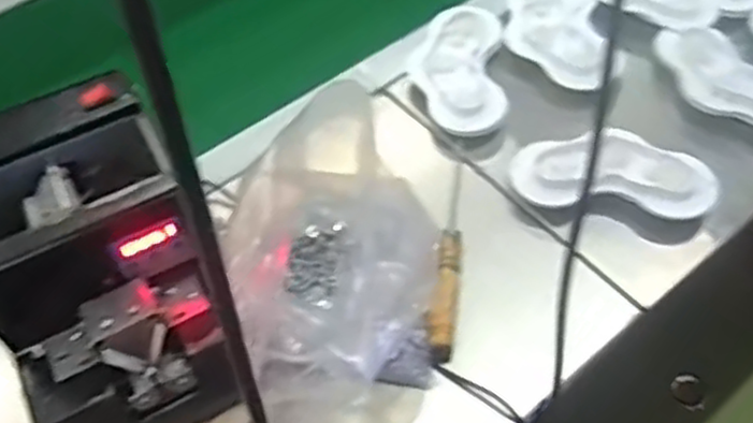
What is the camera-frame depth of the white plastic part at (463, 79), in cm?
69.0
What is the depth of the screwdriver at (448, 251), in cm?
56.5
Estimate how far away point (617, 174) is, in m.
0.585
